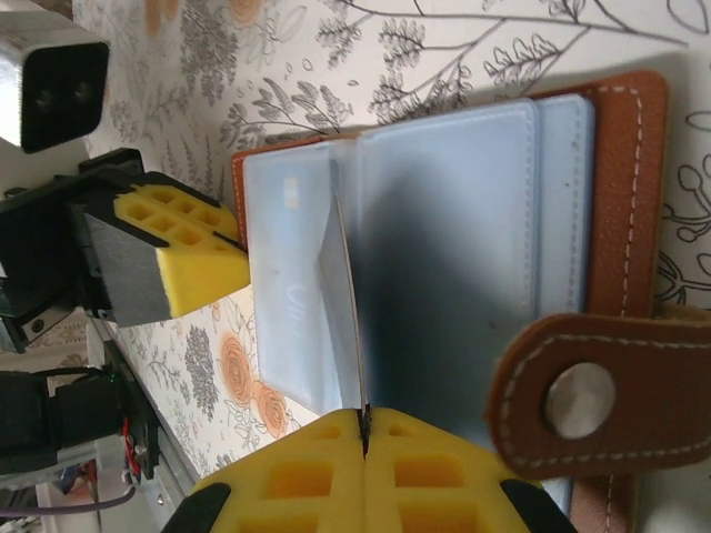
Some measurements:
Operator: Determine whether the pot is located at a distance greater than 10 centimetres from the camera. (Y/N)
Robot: No pot visible.
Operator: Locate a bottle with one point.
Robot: Can't see any bottle.
Operator: At what distance from the camera does the spot at pixel (390, 310) appear (cm)? Roughly is fine. Digits only.
Robot: 12
Operator: Not the pixel distance, the real one: how far is the metal snap at (578, 400) from the spot at pixel (467, 88) (cm)? Roughly is fine. Digits only.
Robot: 8
